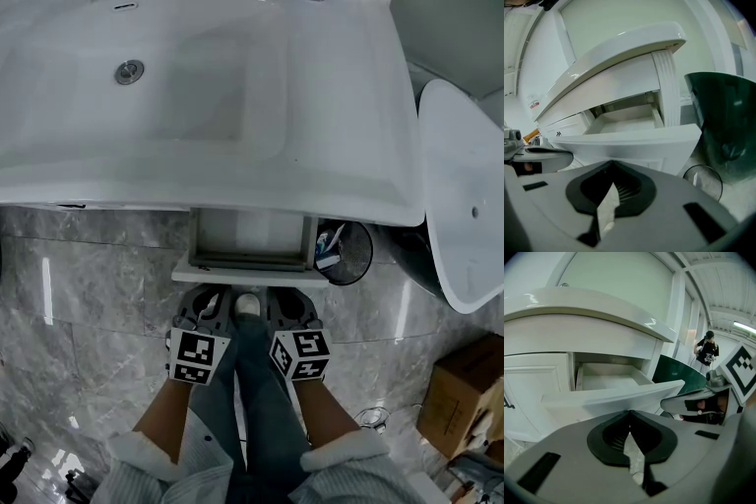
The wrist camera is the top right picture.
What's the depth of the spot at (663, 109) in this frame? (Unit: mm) 200 mm
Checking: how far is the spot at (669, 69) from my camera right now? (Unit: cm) 14.0 cm
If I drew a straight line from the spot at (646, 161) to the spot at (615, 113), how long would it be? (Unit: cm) 25.6 cm
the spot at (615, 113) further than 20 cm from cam yes
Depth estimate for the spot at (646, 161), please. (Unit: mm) 97 mm
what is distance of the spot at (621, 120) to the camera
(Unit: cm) 33.1 cm
